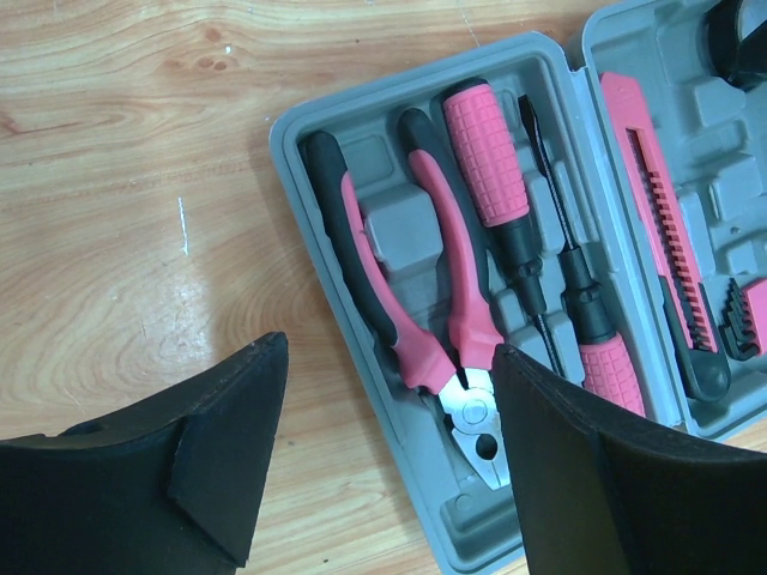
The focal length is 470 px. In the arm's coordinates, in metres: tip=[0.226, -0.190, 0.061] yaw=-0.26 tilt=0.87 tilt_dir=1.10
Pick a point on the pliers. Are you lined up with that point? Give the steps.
Pliers: at (461, 388)
Spot straight below the gripper: (368, 335)
Gap right in the picture: about 0.041 m
Gap up in the picture: about -0.023 m
Picture right, in the arm's axes = (cos(yaw), sin(yaw)) = (cos(-0.26), sin(-0.26)) = (0.966, -0.257)
Picture up, in the arm's axes = (-sin(yaw), cos(yaw)) = (0.257, 0.966)
Move = gap right * picture right + gap up * picture up = 0.041 * (0.966, -0.257) + (-0.023) * (0.257, 0.966) = (0.034, -0.033) m
Target = tip + move = (0.226, -0.190) + (0.034, -0.033) = (0.260, -0.223) m
Length of the move = sqrt(0.034^2 + (-0.033)^2) = 0.047 m
Lined up (within 0.02 m)? 0.047 >= 0.02, so no
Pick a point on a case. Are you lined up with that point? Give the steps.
Case: at (710, 122)
Spot straight below the gripper: (368, 335)
Gap right in the picture: about 0.159 m
Gap up in the picture: about 0.098 m
Picture right, in the arm's axes = (cos(yaw), sin(yaw)) = (cos(-0.26), sin(-0.26)) = (0.966, -0.257)
Picture up, in the arm's axes = (-sin(yaw), cos(yaw)) = (0.257, 0.966)
Move = gap right * picture right + gap up * picture up = 0.159 * (0.966, -0.257) + 0.098 * (0.257, 0.966) = (0.179, 0.054) m
Target = tip + move = (0.226, -0.190) + (0.179, 0.054) = (0.405, -0.136) m
Length of the move = sqrt(0.179^2 + 0.054^2) = 0.187 m
Lined up (within 0.02 m)? 0.187 >= 0.02, so no
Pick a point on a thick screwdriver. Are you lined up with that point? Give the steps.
Thick screwdriver: at (611, 376)
Spot straight below the gripper: (368, 335)
Gap right in the picture: about 0.107 m
Gap up in the picture: about -0.018 m
Picture right, in the arm's axes = (cos(yaw), sin(yaw)) = (cos(-0.26), sin(-0.26)) = (0.966, -0.257)
Picture up, in the arm's axes = (-sin(yaw), cos(yaw)) = (0.257, 0.966)
Move = gap right * picture right + gap up * picture up = 0.107 * (0.966, -0.257) + (-0.018) * (0.257, 0.966) = (0.099, -0.045) m
Target = tip + move = (0.226, -0.190) + (0.099, -0.045) = (0.325, -0.235) m
Length of the move = sqrt(0.099^2 + (-0.045)^2) = 0.109 m
Lined up (within 0.02 m)? 0.109 >= 0.02, so no
